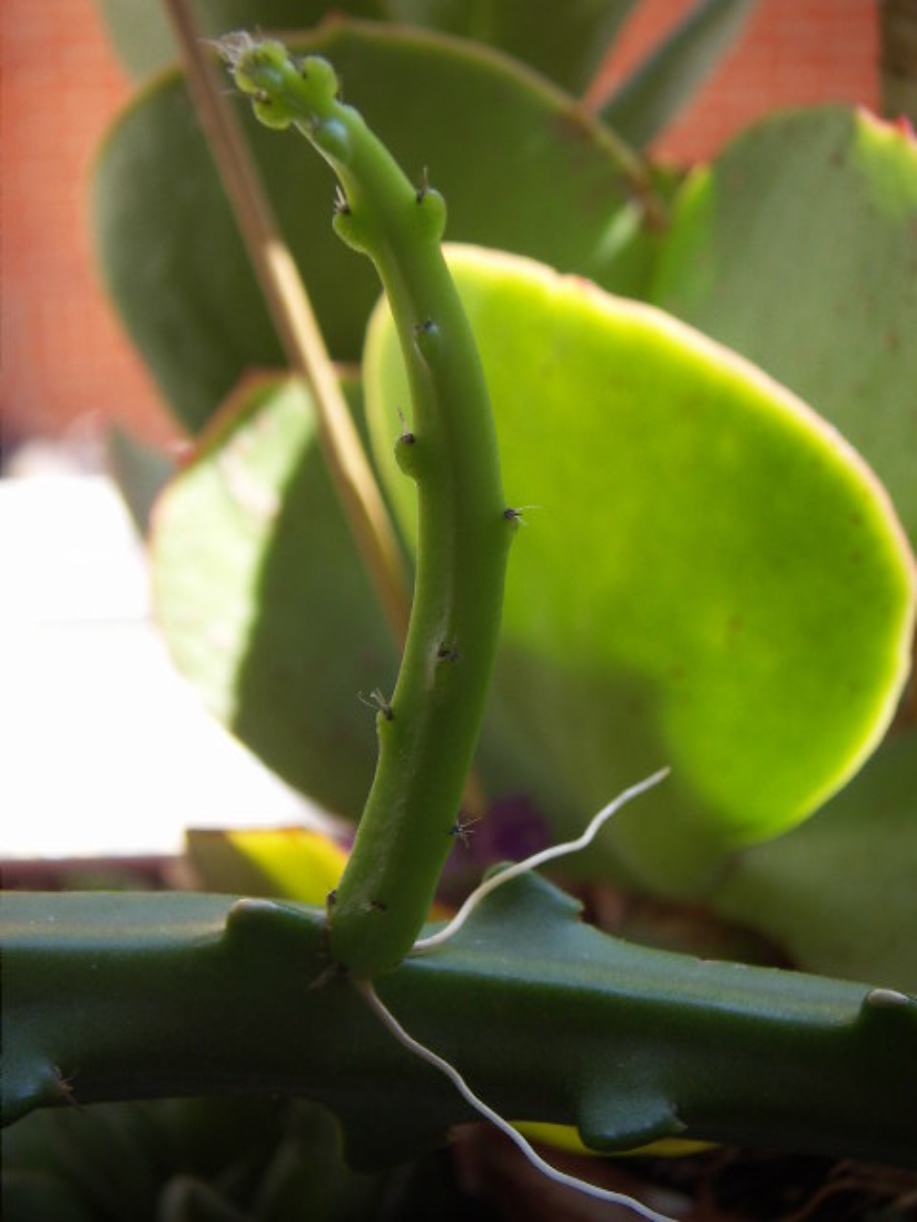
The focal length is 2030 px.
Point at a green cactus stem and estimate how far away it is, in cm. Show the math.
Location: (444, 516)
Edges: (329, 65), (405, 951)
Size in the image = sqrt((405 - 329)^2 + (951 - 65)^2) = 889 px
True size ≈ 10.0 cm
Depth = focal length * true size / size in the image = 2030 * 10.0 / 889 = 22.8 cm
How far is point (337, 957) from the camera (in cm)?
25.0
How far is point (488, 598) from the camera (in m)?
0.232
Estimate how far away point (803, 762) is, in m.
0.326
